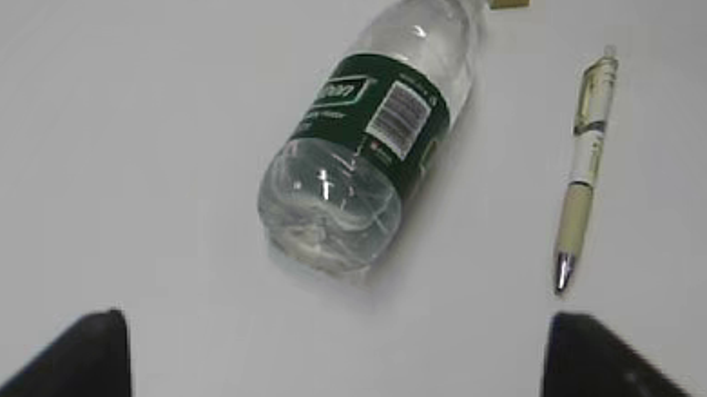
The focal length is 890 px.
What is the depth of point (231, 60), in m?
0.452
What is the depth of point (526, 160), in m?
0.420
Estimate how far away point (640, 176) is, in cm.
41.7
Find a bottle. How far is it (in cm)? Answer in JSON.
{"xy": [367, 135], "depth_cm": 35.6}
